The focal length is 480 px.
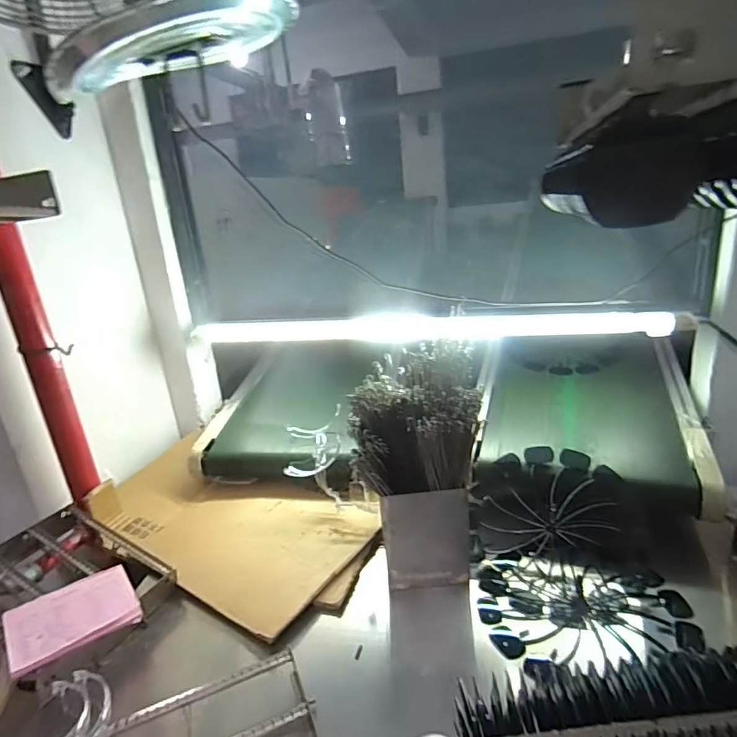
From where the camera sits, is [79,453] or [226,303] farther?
[226,303]

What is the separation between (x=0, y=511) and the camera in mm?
1005

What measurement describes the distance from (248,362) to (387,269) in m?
1.105

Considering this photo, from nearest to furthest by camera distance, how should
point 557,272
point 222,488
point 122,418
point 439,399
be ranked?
1. point 439,399
2. point 222,488
3. point 122,418
4. point 557,272

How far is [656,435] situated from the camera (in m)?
0.992

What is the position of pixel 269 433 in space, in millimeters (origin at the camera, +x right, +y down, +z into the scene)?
(-254, 167, 1225)

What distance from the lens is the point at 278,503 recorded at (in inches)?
42.42

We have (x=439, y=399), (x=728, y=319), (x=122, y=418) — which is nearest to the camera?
(x=439, y=399)

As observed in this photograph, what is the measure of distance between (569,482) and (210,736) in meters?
0.722

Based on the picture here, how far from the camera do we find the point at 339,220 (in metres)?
2.805

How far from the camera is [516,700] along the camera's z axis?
74.9cm

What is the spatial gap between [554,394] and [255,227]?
95.0 centimetres

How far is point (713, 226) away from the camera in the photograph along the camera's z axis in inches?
37.76

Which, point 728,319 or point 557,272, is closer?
point 728,319

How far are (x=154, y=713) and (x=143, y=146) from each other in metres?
1.160

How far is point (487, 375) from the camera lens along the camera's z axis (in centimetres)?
125.0

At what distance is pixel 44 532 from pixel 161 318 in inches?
23.58

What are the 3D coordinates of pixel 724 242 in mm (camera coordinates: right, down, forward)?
(704, -249, 939)

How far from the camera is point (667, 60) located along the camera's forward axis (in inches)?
8.55

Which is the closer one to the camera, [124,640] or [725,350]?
[124,640]

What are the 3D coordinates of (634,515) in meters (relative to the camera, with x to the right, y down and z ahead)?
(0.487, 0.269, 0.871)

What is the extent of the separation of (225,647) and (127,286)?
939mm

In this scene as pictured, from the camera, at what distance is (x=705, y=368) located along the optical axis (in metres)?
1.046
